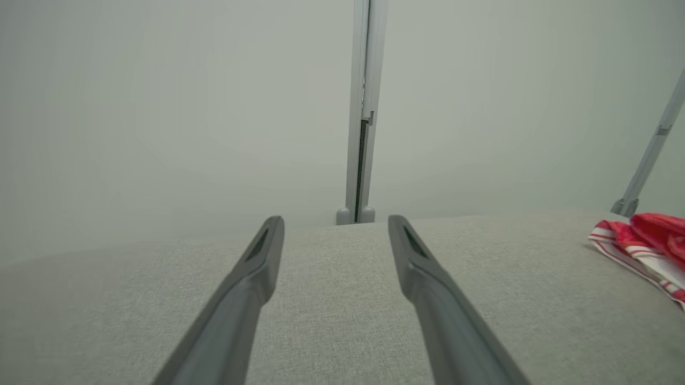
| viewer distance to point (333,67) | 58.1 centimeters |
| Euclidean distance point (112,198) to point (108,153) | 11.0 centimeters |
| camera range to point (112,198) | 59.7 centimeters |
| point (561,170)–point (424,197) distance | 47.8 centimeters |
| depth of point (424,197) | 76.5 centimeters |
| point (108,153) distance to camera | 55.7 centimeters |
| point (561,170) depth (from camera) | 82.0 centimeters |
